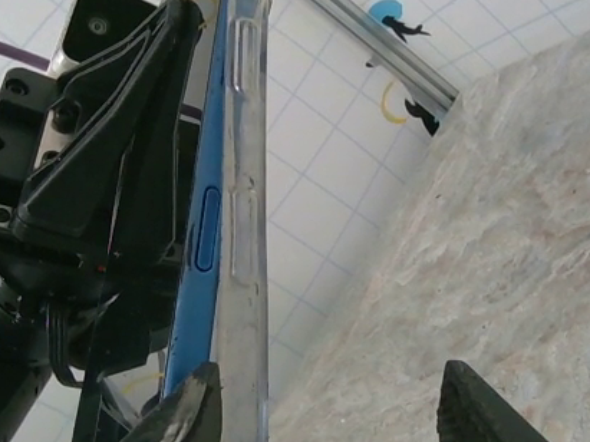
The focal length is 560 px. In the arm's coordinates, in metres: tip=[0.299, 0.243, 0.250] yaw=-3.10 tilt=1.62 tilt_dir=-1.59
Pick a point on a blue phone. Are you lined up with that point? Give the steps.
Blue phone: pixel (197, 261)
Spot straight below the gripper: below the image
Gap right in the image: about -0.016 m
Gap up in the image: about 0.039 m
Image right, in the arm's axes = (cos(yaw), sin(yaw)) = (cos(-3.10), sin(-3.10)) = (-0.999, -0.042)
Image up, in the arm's axes = (-sin(yaw), cos(yaw)) = (0.042, -0.999)
Move = gap right * image right + gap up * image up = -0.016 * (-0.999, -0.042) + 0.039 * (0.042, -0.999) = (0.018, -0.038) m
New position = tip + move = (0.299, 0.243) + (0.018, -0.038) = (0.317, 0.205) m
Distance to move = sqrt(0.018^2 + (-0.038)^2) = 0.042 m
Lined up (within 0.02 m)? 0.042 >= 0.02, so no
